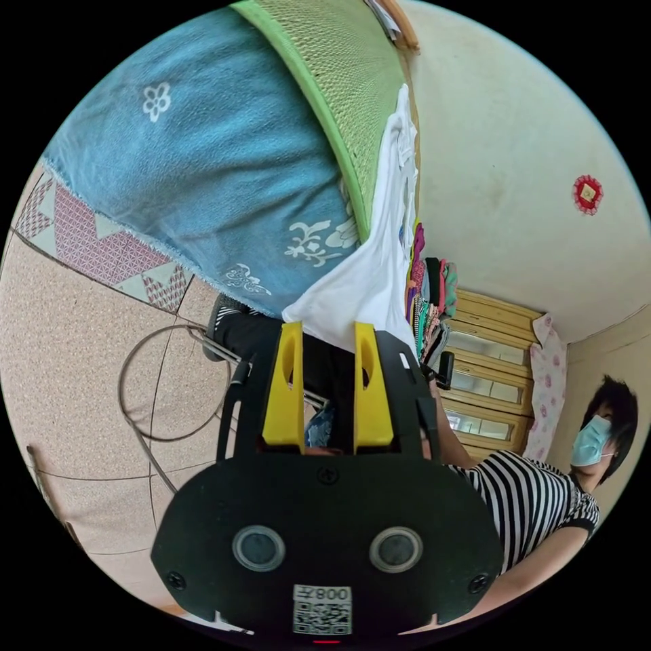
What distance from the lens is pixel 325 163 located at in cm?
9.6

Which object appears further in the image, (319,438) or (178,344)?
(178,344)

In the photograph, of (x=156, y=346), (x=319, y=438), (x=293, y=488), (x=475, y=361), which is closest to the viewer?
(x=293, y=488)

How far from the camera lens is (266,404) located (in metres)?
0.073

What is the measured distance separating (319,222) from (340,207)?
24 mm

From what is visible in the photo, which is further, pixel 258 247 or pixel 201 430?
pixel 201 430

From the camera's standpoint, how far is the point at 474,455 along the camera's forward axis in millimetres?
1303

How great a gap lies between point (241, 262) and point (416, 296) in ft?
3.320

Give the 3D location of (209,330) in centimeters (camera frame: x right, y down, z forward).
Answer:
(-41.9, -0.8, 59.8)

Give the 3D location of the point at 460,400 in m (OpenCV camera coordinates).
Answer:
(1.278, 0.653, 1.524)

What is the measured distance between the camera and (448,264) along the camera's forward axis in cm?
140.1

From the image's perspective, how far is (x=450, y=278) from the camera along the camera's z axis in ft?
4.471

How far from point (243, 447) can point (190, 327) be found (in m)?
0.709

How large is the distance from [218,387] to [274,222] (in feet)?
2.769

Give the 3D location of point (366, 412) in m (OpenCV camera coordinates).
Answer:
(0.015, 0.031, 0.071)

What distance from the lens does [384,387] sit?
3.16 inches

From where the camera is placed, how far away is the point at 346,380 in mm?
348

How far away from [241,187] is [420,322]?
1.070 meters

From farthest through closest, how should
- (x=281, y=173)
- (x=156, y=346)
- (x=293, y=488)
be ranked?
(x=156, y=346) → (x=281, y=173) → (x=293, y=488)

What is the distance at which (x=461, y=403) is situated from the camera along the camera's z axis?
4.972 ft

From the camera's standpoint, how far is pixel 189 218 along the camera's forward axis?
5.64 inches

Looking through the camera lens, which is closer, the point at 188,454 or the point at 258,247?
the point at 258,247
